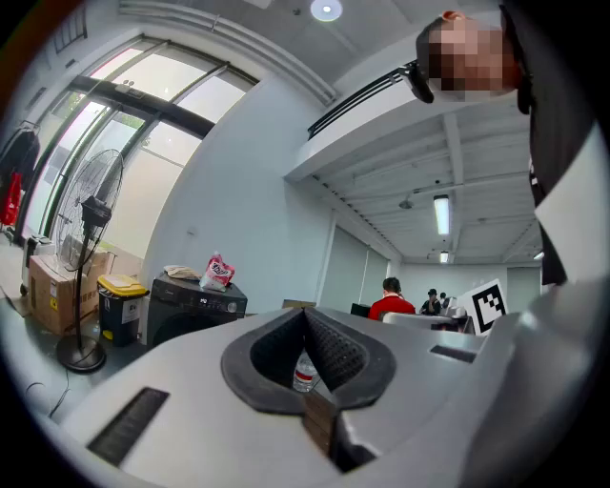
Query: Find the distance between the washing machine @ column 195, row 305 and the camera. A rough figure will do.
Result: 0.7 meters
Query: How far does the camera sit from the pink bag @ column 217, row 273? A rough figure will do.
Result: 0.9 meters
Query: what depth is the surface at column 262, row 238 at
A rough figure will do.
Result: 1.8 meters
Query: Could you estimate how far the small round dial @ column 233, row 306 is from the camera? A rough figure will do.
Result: 0.8 meters
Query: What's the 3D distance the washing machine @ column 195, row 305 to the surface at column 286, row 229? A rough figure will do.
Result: 1.5 meters
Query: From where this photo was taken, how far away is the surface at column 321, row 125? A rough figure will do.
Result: 2.1 meters
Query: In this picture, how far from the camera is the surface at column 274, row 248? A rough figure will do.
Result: 1.9 meters
